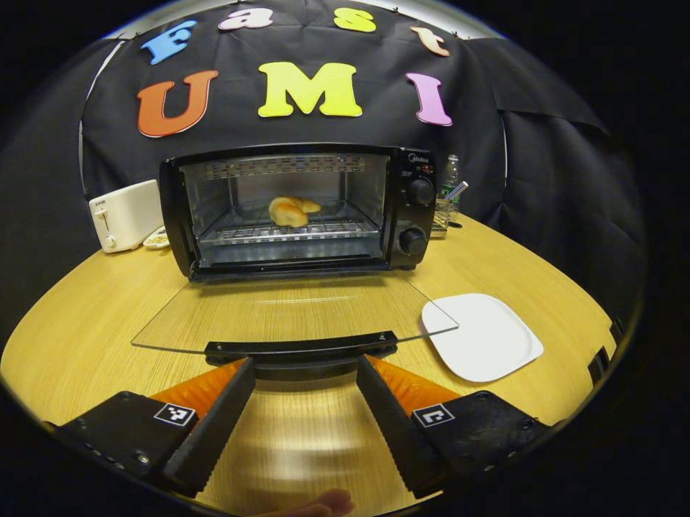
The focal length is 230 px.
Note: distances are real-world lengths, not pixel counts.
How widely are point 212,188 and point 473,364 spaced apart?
400 mm

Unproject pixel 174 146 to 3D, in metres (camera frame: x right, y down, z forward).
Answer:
(-0.498, -0.402, 0.472)

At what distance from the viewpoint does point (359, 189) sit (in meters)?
0.352

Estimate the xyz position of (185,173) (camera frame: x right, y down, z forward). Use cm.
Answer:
(-16.8, -10.8, 18.8)

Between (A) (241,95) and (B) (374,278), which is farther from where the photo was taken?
(A) (241,95)

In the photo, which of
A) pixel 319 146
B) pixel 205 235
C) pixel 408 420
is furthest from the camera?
pixel 205 235

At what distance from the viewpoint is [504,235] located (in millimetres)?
844

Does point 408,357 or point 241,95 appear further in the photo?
point 241,95

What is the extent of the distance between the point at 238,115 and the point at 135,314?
65.0cm

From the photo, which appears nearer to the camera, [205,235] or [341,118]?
[205,235]

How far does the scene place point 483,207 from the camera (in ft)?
2.706

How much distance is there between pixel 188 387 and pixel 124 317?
0.210 metres

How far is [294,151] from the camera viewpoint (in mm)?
206

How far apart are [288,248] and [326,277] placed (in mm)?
66

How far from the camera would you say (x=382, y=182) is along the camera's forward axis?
0.853 feet

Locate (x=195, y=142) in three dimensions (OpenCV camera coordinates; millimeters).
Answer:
(-425, -404, 493)

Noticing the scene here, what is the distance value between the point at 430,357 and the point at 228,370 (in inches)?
6.50

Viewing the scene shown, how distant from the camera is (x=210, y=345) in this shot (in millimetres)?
134

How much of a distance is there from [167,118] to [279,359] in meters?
0.821

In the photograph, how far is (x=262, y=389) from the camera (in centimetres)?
14.0

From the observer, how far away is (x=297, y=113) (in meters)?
0.548

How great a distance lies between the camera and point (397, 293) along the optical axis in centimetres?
27.3

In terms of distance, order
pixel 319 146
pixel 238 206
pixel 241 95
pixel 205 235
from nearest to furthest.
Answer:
pixel 319 146, pixel 205 235, pixel 238 206, pixel 241 95
